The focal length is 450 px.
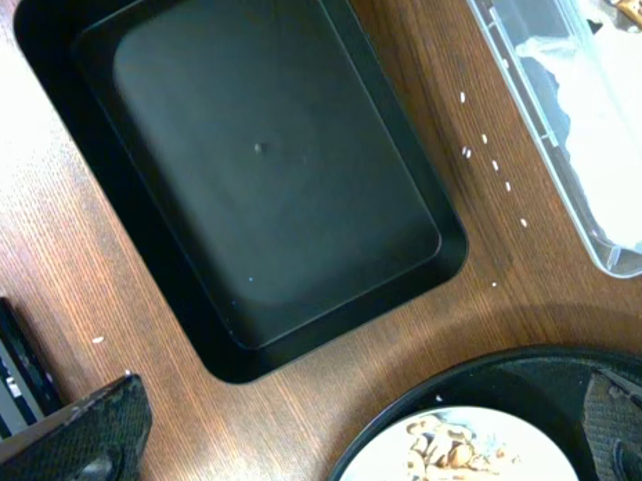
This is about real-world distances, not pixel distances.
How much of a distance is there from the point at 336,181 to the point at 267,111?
0.068 meters

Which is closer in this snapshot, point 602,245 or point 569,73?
point 569,73

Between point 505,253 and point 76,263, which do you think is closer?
point 505,253

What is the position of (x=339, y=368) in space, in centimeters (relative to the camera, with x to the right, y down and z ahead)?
(1.4, 9.4, 33.0)

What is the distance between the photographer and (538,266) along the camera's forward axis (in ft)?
1.022

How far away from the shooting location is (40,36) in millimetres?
304

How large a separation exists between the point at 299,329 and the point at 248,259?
62 mm

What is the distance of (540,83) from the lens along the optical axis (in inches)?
11.53

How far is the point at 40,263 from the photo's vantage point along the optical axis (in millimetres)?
340

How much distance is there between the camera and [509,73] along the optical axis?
0.299 meters

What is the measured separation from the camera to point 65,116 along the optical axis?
0.983 feet

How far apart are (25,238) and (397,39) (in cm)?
29.7

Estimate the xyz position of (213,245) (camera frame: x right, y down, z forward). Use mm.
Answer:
(-74, 3, 328)

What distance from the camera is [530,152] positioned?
305mm

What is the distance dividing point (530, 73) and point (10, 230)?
37.9 centimetres

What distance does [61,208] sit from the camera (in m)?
0.335

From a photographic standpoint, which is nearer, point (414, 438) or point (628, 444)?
point (628, 444)
